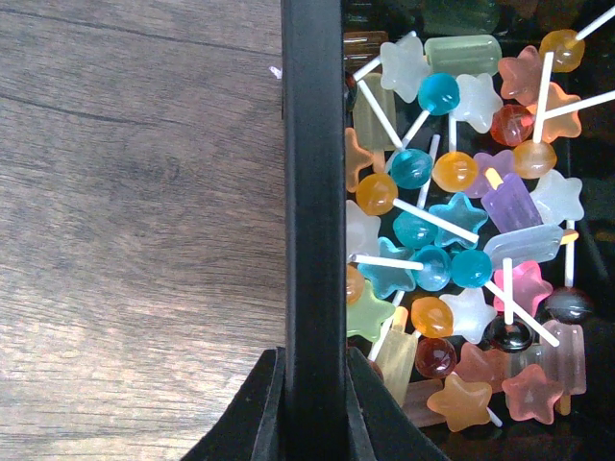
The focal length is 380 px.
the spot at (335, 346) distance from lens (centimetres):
6.4
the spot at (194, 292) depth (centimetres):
13.6
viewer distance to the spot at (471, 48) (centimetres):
13.0
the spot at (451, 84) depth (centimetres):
12.5
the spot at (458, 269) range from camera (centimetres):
12.6
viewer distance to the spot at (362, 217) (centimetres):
12.9
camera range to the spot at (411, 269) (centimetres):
12.9
